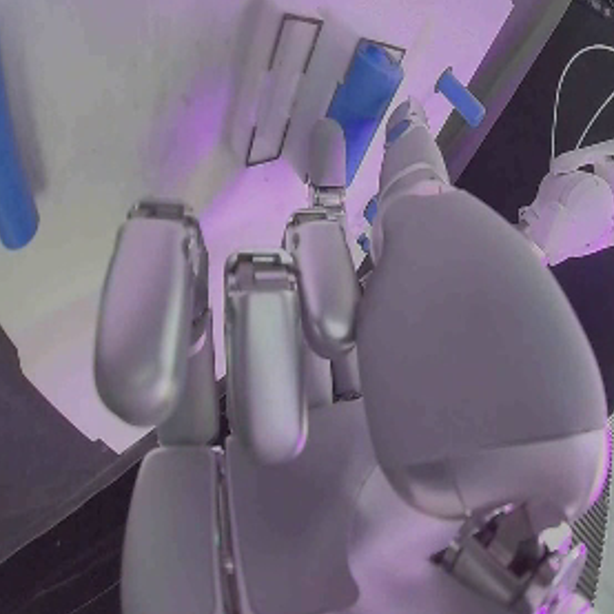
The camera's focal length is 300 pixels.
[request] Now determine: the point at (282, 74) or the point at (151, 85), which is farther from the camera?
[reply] The point at (282, 74).
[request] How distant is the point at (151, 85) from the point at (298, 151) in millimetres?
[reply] About 74 mm.
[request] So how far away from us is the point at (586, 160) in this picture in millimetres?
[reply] About 249 mm.
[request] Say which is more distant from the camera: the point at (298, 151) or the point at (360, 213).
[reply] The point at (360, 213).
